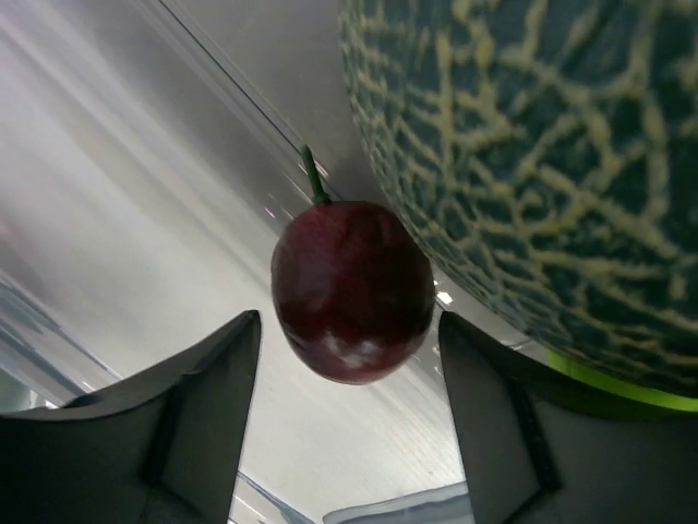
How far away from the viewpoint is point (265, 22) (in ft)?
0.471

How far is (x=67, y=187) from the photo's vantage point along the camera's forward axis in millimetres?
198

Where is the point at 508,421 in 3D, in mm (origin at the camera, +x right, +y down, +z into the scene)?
(31, 31, 84)

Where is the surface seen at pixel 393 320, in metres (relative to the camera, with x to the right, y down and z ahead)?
(0.012, 0.016, 0.128)

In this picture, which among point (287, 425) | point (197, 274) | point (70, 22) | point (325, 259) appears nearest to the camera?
point (325, 259)

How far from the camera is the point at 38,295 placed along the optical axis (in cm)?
24.2

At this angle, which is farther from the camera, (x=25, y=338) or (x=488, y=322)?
(x=25, y=338)

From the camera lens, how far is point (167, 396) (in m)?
0.078

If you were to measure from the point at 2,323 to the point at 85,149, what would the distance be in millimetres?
155

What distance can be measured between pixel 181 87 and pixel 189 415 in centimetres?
12.8

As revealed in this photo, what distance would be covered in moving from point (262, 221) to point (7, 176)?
0.430ft

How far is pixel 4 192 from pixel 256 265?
0.438 feet

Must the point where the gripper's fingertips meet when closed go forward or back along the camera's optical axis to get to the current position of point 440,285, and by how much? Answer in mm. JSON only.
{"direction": "forward", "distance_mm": 31}

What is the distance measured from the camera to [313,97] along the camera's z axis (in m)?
0.153

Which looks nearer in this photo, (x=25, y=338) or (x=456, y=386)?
(x=456, y=386)

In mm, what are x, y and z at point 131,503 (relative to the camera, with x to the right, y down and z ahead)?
(-35, 37, 66)

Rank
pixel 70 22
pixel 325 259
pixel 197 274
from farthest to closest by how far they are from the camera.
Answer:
pixel 197 274
pixel 70 22
pixel 325 259

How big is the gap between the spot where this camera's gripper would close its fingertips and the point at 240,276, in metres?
0.075

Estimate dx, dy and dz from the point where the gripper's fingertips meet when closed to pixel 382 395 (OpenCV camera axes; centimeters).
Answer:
(1.7, 4.8, 7.3)

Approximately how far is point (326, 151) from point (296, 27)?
42 mm

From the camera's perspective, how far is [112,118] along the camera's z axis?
0.174 metres

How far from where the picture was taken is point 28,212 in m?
0.211

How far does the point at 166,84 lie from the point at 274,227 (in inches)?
2.70

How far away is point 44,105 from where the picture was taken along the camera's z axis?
179 mm

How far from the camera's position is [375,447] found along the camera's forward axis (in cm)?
24.5

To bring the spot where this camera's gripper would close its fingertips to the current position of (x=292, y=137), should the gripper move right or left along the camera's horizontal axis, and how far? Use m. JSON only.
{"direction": "left", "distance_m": 0.021}

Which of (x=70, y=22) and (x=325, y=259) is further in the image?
(x=70, y=22)
